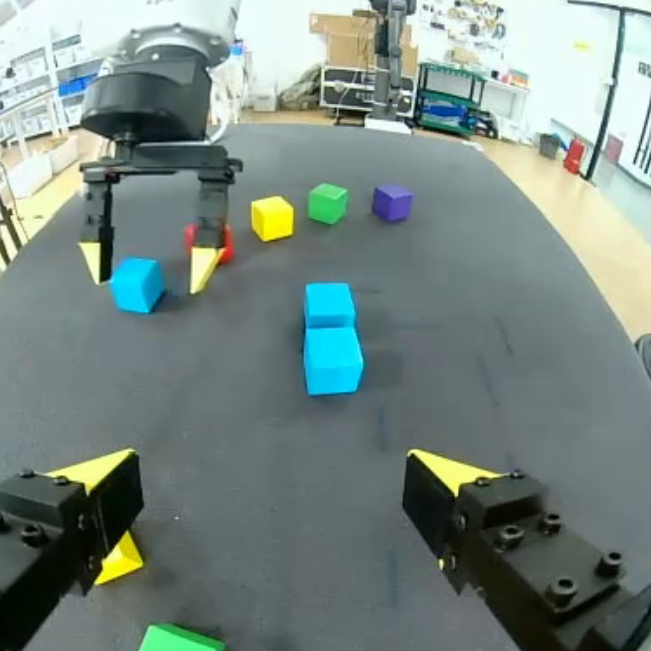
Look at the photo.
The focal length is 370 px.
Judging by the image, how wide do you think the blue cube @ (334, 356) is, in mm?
Probably around 33 millimeters.
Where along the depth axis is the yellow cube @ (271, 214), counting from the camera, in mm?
The camera is 324 millimeters from the yellow cube @ (271, 214).
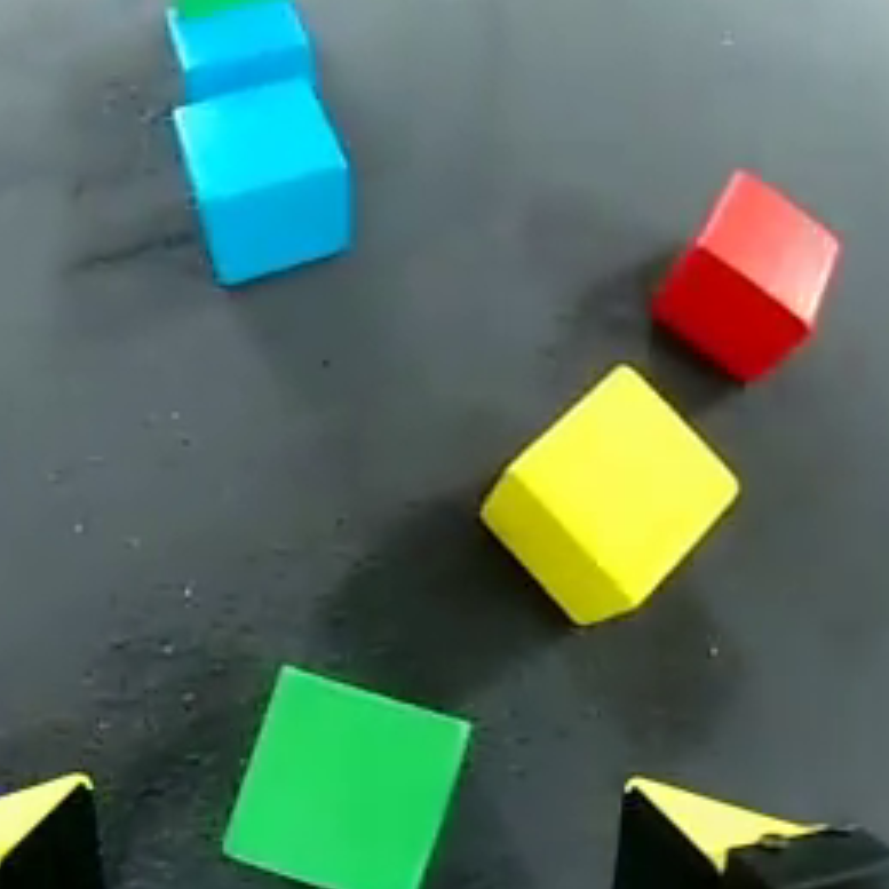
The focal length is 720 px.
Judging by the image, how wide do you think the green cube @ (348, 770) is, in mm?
Probably around 29 millimeters.
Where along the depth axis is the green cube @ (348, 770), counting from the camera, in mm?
The camera is 104 millimeters from the green cube @ (348, 770).
